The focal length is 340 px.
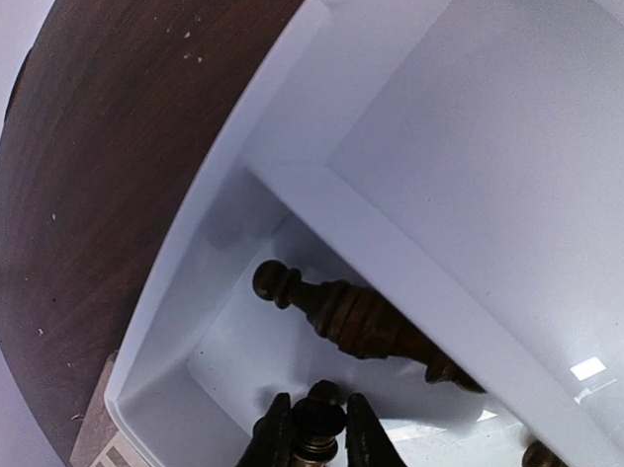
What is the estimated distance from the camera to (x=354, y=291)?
75 mm

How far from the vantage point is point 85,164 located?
138 millimetres

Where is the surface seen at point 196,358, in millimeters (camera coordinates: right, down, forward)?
(-44, 47, 116)

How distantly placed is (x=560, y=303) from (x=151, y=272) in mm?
92

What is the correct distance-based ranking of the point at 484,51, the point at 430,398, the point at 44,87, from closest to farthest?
the point at 484,51
the point at 430,398
the point at 44,87

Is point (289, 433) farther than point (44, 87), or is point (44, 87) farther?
point (44, 87)

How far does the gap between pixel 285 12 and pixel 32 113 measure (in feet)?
0.68

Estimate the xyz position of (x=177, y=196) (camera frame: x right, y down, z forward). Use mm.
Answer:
(-48, -13, 113)

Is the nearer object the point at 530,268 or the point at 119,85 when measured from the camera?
the point at 530,268

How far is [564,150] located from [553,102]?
11 mm

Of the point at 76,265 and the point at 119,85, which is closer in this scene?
the point at 119,85

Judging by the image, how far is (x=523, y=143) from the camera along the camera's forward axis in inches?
2.43

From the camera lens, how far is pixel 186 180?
0.359ft

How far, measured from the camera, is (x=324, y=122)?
6.4cm

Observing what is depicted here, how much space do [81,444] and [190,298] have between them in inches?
9.21

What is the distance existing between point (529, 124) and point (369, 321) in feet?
0.19

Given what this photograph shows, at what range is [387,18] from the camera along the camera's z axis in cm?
4.9

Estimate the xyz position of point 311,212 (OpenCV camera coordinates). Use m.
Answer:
(0.000, -0.003, 0.055)

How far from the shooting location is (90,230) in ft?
0.47

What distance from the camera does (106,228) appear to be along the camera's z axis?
0.450 feet

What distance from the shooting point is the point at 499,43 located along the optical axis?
0.194 feet

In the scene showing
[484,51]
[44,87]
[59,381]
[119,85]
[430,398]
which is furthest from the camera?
[59,381]

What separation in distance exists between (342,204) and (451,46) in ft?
0.15
